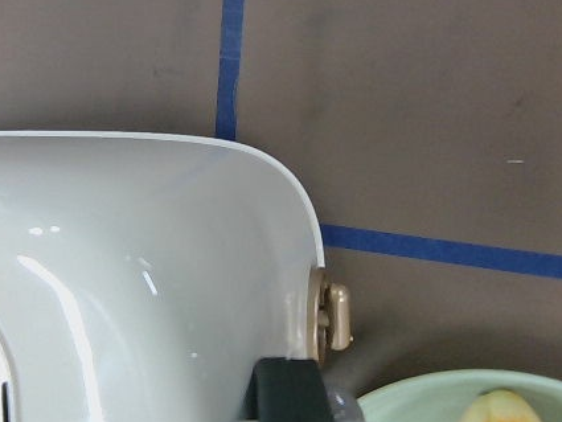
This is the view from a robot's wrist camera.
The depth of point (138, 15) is 282 mm.
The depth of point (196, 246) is 157 mm.
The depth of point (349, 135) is 273 mm.
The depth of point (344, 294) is 240 mm.
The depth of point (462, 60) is 257 mm.
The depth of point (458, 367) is 283 mm.
